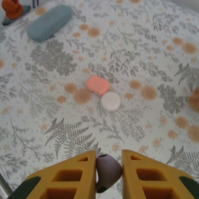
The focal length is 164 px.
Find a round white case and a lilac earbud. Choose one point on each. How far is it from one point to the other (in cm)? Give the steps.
Round white case: at (110, 100), depth ~ 40.0 cm
Lilac earbud: at (108, 168), depth ~ 8.5 cm
Gap across the image ~ 3.2 cm
Depth gap = 40.0 - 8.5 = 31.5 cm
Distance = sqrt(gap across the image**2 + depth gap**2) = sqrt(3.2**2 + 31.5**2) = 31.7 cm
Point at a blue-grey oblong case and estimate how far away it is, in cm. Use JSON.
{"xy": [50, 23], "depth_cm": 49.3}
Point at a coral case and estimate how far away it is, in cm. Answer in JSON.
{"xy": [98, 85], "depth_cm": 41.7}
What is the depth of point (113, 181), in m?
0.085
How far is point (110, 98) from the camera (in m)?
0.404
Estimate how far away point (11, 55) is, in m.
0.492
